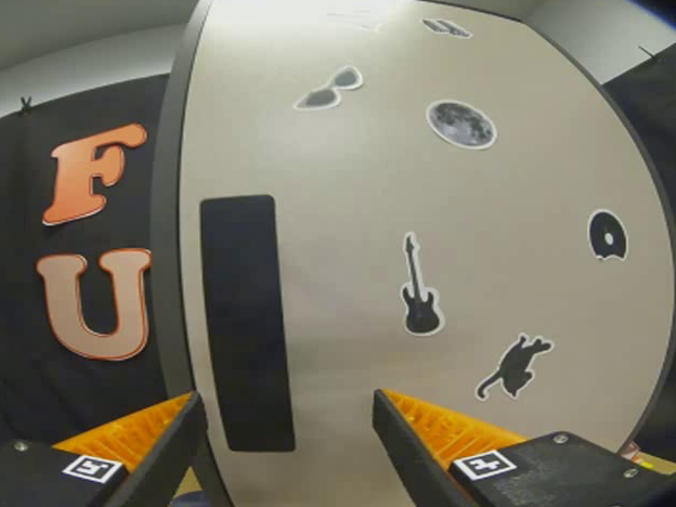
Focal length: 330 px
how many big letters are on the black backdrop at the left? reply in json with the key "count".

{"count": 2}

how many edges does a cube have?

12 edges

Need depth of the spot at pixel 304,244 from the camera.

16.7 cm

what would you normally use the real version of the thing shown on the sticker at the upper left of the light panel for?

sunglasses are worn to shield your eyes from bright light.

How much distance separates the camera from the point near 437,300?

17.1 cm

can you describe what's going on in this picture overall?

a gripper with two orange and black fingers is facing a big beige panel with a dark vertical strip and several stickers on it. to the left, large orange-toned letters hang on a black backdrop. the view is bowed like it's from a wide-angle lens.

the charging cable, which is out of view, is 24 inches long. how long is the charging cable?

24 inches

